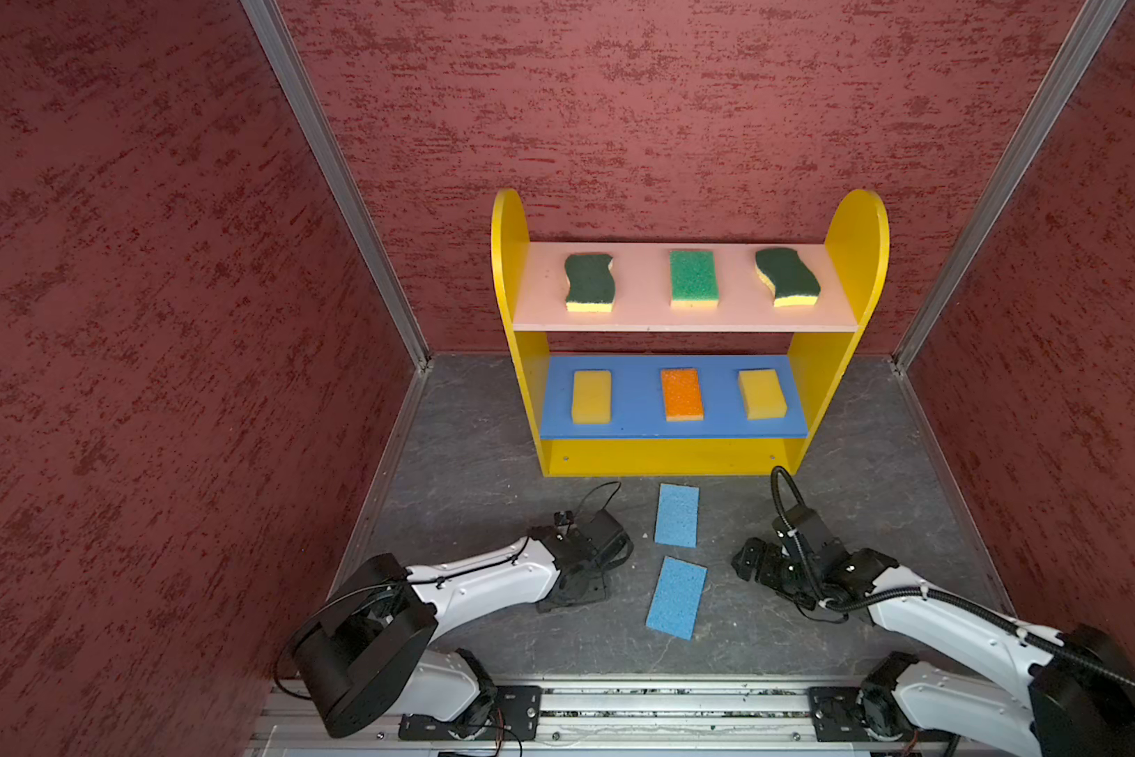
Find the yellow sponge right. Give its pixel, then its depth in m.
(764, 397), 0.937 m
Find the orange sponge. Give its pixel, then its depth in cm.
(683, 398), 94.3 cm
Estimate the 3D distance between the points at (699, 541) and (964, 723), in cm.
46.1
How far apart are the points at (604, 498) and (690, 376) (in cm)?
29.5
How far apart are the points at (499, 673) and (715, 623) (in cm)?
35.8
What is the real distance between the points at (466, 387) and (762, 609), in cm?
80.1
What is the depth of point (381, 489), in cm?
105.5
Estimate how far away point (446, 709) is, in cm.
61.7
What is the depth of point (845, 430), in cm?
110.4
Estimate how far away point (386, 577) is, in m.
0.46
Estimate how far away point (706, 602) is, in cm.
87.0
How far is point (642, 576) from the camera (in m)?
0.90
